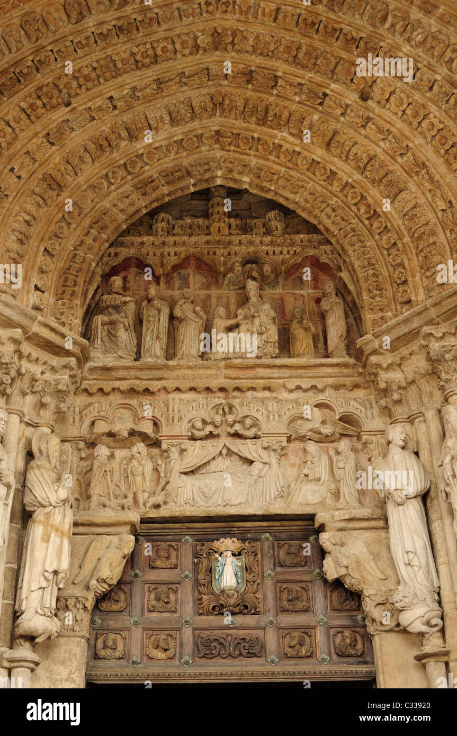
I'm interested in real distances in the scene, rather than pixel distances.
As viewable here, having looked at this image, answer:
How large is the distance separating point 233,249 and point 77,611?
4797mm

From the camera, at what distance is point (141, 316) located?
33.8 ft

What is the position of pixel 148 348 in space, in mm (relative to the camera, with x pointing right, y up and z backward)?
(-943, 234, -9875)

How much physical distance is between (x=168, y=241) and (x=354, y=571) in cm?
468

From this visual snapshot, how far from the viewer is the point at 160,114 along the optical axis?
32.4 ft

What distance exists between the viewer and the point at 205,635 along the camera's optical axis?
852 cm

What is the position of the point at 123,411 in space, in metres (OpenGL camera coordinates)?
(-1.19, -0.49, -9.53)

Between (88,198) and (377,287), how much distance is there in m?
3.52

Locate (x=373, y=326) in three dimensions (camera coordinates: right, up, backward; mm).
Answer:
(1634, 462, -9430)

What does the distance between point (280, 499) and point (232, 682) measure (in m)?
1.93

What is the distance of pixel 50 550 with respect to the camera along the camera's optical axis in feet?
26.2

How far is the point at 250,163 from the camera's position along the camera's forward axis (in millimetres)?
10227

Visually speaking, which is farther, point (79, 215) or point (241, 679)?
point (79, 215)

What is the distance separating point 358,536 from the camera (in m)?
8.73

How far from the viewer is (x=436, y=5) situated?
29.0 ft

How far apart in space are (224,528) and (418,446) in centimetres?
224

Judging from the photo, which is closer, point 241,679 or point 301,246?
point 241,679

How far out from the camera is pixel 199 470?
9.27m

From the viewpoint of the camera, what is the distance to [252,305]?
10141mm

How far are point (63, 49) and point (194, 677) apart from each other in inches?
269

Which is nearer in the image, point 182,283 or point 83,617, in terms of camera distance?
point 83,617
